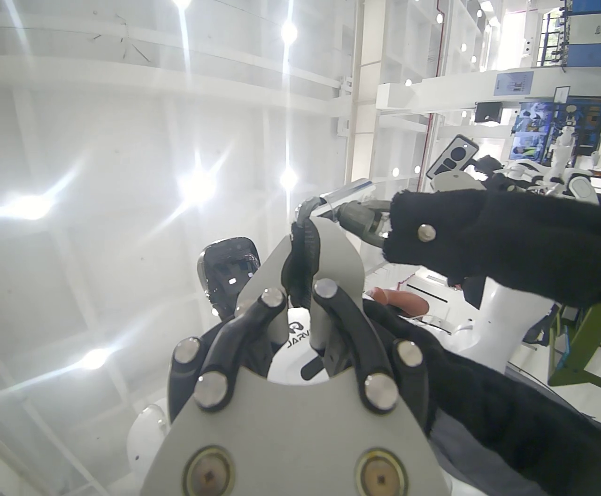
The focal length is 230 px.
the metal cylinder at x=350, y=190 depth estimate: 13.8 centimeters
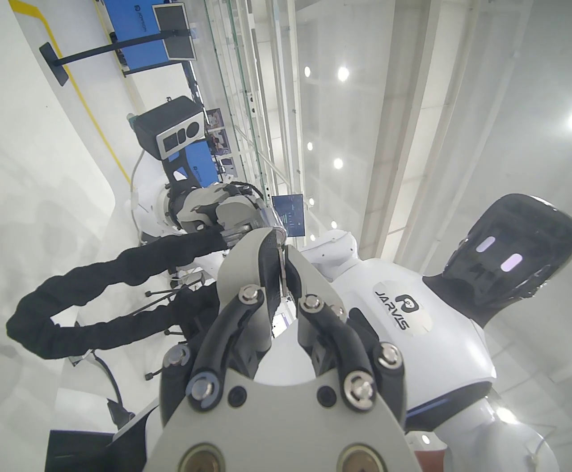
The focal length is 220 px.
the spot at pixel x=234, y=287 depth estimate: 10.5 centimeters
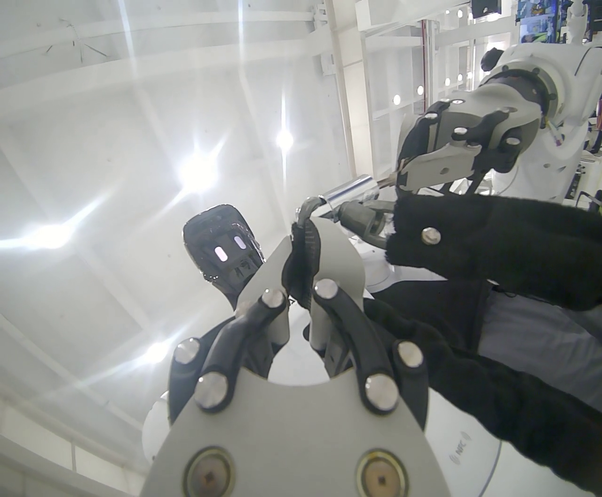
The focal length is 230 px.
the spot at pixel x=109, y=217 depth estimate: 327.4 centimeters
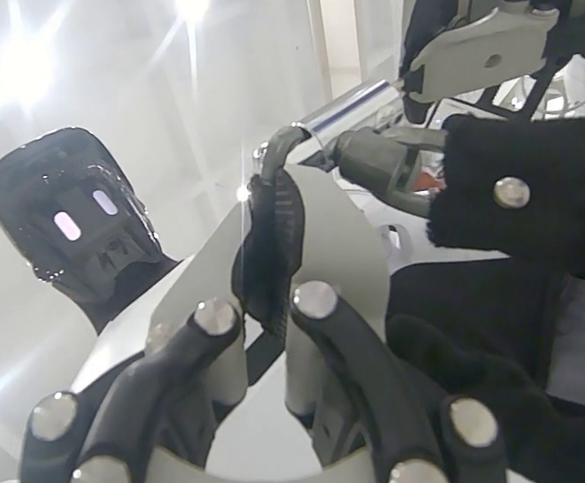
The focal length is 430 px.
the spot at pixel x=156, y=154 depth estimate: 409.8 centimeters
